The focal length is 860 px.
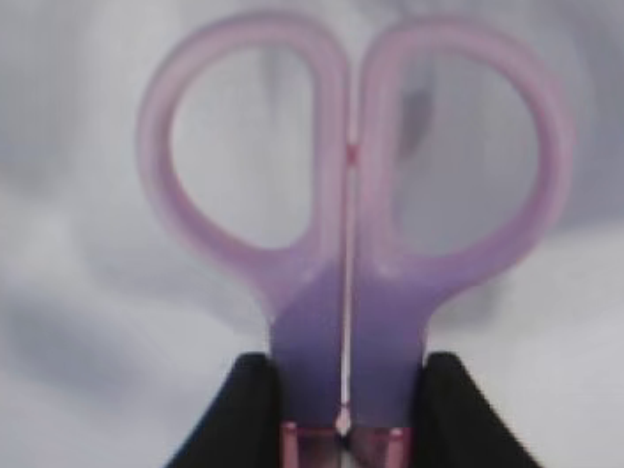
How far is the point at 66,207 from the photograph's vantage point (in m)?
0.139

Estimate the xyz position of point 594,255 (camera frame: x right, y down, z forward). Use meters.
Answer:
(0.041, 0.003, 0.126)

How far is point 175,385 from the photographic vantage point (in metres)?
0.149

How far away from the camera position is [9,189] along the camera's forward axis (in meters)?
0.140

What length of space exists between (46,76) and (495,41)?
0.217 feet

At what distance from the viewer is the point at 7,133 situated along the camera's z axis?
0.136 meters

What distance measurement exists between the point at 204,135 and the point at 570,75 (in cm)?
5.4

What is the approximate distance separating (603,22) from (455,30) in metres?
0.019

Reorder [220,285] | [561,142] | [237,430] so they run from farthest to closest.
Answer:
[220,285], [561,142], [237,430]

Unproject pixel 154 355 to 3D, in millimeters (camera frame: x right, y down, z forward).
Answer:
(-26, 20, 147)

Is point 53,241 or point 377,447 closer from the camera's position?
point 377,447

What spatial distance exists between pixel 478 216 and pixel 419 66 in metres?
0.024

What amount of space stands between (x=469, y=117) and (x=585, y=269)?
29 mm

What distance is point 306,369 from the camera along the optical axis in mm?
113

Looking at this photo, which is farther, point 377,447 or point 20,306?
point 20,306

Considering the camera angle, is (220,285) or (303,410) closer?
(303,410)

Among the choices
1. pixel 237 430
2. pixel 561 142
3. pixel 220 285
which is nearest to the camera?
pixel 237 430

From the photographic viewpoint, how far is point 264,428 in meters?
0.097

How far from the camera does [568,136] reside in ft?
0.390

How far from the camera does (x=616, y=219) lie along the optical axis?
12.3 cm

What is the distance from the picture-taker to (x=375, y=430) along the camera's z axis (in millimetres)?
115

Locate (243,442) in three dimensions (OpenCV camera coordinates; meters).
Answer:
(-0.007, 0.022, 0.094)
